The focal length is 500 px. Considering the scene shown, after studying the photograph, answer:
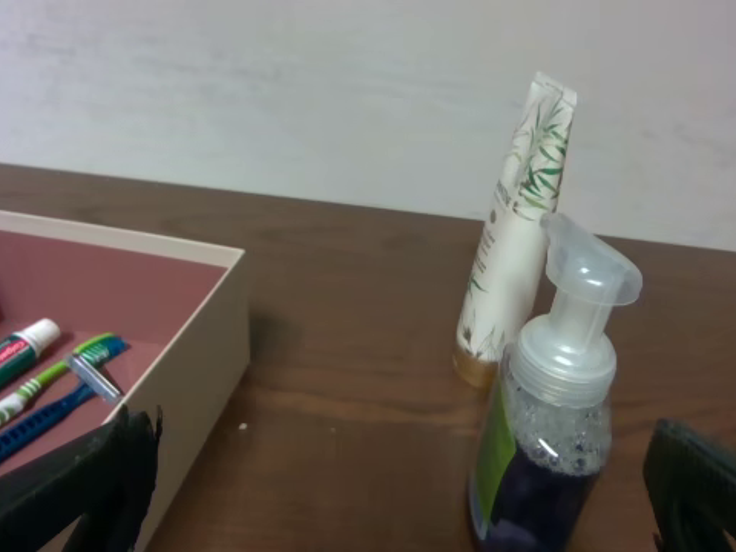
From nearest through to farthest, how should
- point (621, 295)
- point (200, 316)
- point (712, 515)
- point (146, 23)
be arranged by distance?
point (712, 515)
point (621, 295)
point (200, 316)
point (146, 23)

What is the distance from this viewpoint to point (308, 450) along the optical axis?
0.983 ft

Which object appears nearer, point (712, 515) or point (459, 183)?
point (712, 515)

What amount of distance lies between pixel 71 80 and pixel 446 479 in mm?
573

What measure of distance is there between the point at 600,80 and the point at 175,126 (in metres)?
0.472

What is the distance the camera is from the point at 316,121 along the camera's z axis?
1.841 ft

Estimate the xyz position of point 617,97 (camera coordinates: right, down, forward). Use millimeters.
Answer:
(268, -192, 515)

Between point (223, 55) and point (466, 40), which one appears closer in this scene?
point (466, 40)

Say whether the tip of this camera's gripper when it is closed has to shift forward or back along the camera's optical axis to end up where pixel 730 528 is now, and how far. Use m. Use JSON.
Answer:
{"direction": "back", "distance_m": 0.028}

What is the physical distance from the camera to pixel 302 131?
56.8cm

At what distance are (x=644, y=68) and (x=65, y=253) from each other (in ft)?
1.806

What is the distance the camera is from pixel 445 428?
319 millimetres

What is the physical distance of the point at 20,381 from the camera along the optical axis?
0.330 meters

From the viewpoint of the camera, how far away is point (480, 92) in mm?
527

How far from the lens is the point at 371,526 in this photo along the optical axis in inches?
10.23

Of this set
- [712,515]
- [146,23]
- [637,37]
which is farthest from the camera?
[146,23]

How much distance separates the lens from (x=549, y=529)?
0.676 ft

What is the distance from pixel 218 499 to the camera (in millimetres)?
269

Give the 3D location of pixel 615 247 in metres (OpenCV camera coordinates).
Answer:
(0.296, -0.034, 0.574)

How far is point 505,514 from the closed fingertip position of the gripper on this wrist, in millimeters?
147

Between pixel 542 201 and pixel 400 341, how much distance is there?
6.61 inches

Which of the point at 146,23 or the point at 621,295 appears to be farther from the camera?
the point at 146,23

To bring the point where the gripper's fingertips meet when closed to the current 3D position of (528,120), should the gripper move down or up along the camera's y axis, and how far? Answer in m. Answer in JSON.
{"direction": "up", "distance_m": 0.126}

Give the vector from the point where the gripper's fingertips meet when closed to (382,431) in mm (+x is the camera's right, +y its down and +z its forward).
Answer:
(4, 64, 221)

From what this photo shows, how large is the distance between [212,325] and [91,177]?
440mm

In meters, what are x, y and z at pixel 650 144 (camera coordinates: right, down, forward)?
(0.319, -0.148, 0.537)
